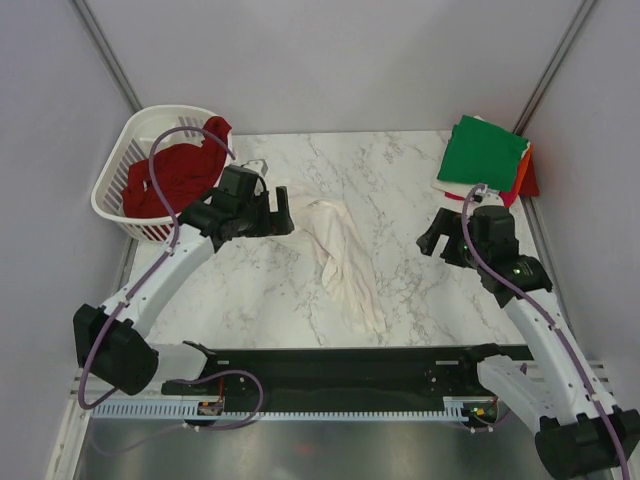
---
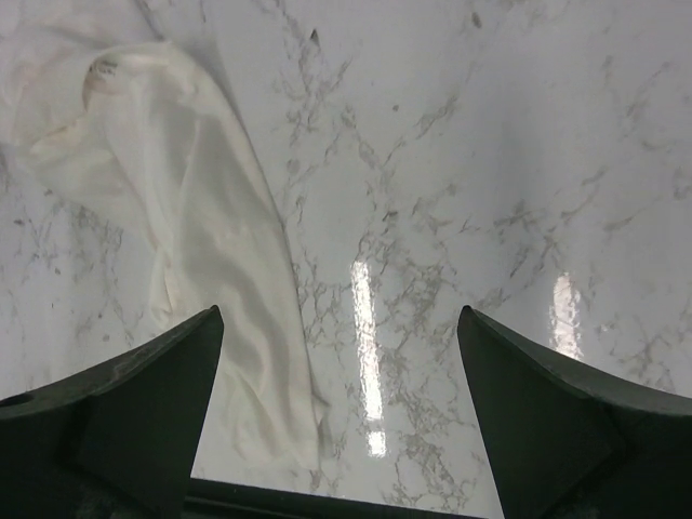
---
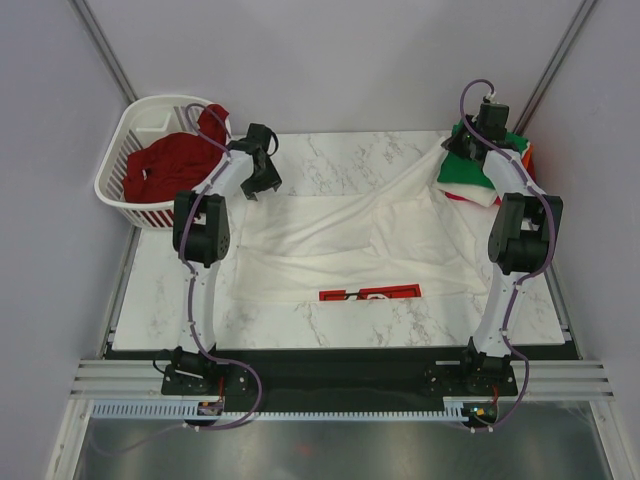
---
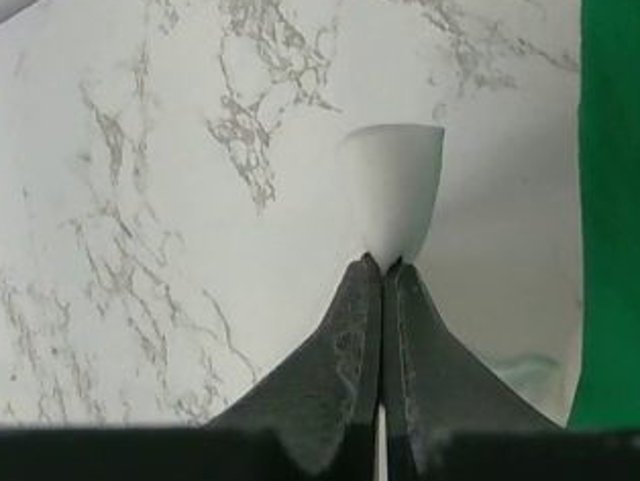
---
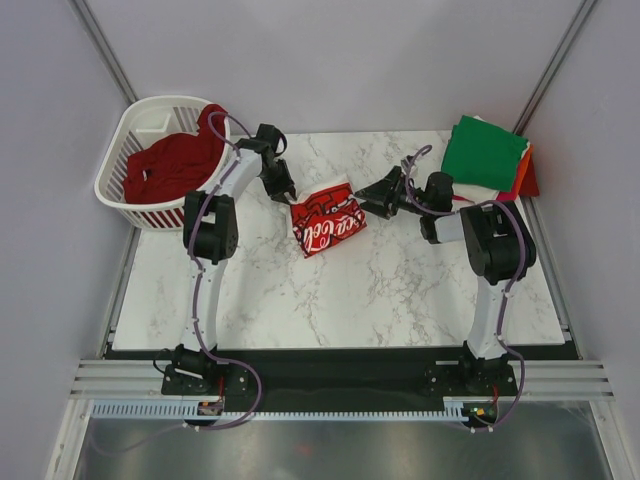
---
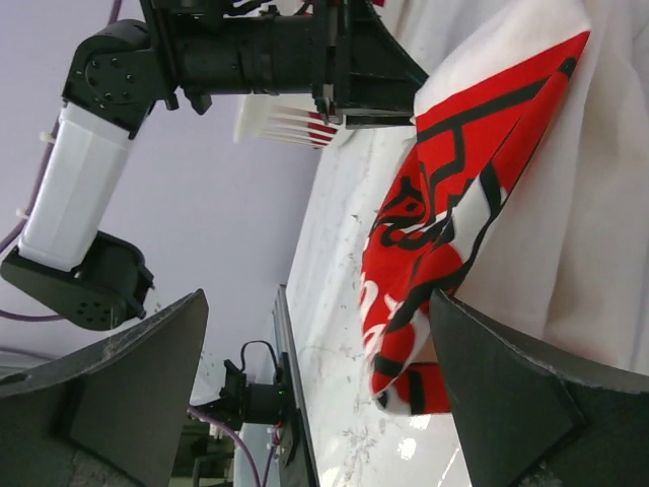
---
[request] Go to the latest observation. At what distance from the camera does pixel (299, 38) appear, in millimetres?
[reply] 277
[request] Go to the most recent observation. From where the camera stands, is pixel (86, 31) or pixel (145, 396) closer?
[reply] pixel (145, 396)
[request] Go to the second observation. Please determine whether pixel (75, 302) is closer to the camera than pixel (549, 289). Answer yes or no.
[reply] No.
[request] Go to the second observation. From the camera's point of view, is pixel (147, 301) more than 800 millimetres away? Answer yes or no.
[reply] No.
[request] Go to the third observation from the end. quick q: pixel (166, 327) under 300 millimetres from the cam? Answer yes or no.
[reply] No.
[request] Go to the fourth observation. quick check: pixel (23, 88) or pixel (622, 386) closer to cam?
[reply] pixel (622, 386)
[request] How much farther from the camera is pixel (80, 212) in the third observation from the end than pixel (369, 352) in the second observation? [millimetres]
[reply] 62
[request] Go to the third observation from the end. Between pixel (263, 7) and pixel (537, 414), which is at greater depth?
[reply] pixel (263, 7)
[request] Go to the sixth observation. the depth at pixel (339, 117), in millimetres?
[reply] 300
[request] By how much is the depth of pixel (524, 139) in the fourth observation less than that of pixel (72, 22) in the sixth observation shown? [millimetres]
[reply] 385
